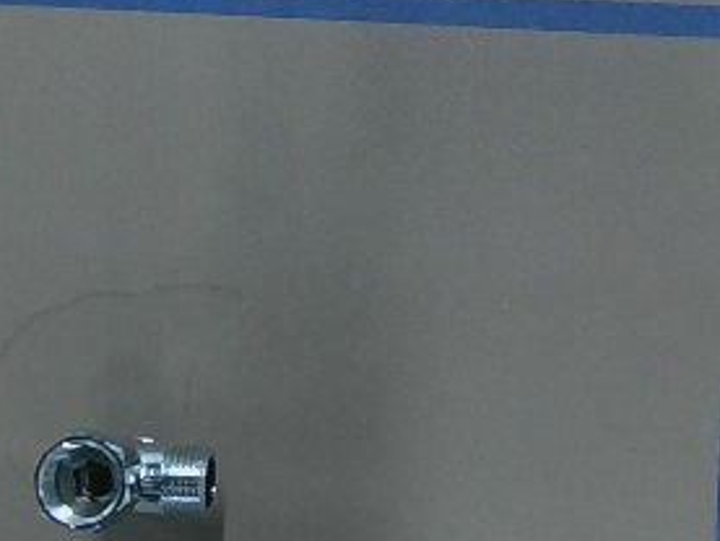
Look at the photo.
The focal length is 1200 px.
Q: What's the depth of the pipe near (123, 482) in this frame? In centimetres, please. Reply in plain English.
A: The range from the camera to the pipe near (123, 482) is 31.9 cm.
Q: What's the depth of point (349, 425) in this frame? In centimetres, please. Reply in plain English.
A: The range from the camera to point (349, 425) is 36.8 cm.
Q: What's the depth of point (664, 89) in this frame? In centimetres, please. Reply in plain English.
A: The range from the camera to point (664, 89) is 36.9 cm.
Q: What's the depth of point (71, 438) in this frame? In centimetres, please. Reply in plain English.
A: The range from the camera to point (71, 438) is 31.7 cm.
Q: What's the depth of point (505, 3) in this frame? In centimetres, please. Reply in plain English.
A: The range from the camera to point (505, 3) is 37.6 cm.
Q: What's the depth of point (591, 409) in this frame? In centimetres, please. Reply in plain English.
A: The range from the camera to point (591, 409) is 36.2 cm.
